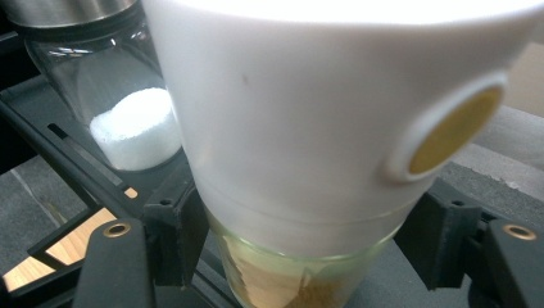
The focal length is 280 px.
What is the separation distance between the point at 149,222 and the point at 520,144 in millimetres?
1845

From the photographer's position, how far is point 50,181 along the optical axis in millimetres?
1297

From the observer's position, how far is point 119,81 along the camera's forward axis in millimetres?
129

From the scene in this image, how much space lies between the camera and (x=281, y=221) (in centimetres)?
6.0

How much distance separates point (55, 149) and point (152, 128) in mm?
81

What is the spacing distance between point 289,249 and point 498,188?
151.6 cm

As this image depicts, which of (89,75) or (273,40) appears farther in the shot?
(89,75)

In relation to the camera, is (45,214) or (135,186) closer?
(135,186)

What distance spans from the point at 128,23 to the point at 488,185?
151.1cm

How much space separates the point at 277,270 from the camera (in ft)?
0.241

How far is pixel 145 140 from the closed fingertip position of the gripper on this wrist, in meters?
0.090

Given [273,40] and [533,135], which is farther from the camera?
[533,135]

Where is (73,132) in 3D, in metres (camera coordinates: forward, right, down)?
(0.191, -0.136, -0.014)

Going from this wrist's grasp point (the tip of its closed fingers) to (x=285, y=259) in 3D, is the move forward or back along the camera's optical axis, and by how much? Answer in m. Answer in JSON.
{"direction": "back", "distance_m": 0.043}

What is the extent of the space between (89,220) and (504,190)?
150.6 cm

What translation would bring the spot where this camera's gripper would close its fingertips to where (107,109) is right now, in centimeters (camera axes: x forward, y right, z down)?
(2.3, -8.9, -2.8)

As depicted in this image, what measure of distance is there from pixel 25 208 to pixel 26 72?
1.332m

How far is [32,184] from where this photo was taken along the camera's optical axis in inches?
50.56

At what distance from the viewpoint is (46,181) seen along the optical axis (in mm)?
1297

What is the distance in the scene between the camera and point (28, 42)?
11.5 centimetres

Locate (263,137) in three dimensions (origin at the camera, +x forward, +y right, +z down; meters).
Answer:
(0.045, -0.001, -0.003)

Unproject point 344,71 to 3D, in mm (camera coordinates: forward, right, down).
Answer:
(36, 9, -11)

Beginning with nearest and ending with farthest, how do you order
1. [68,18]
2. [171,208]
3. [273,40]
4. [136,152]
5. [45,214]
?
[273,40] → [171,208] → [68,18] → [136,152] → [45,214]

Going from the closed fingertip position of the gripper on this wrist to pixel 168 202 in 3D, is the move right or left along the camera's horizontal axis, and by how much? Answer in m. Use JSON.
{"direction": "left", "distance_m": 0.035}

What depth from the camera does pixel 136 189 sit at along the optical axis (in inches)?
6.34

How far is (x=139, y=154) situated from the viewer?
0.520ft

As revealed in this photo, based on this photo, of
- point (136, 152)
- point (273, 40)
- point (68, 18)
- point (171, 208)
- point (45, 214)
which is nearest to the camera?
point (273, 40)
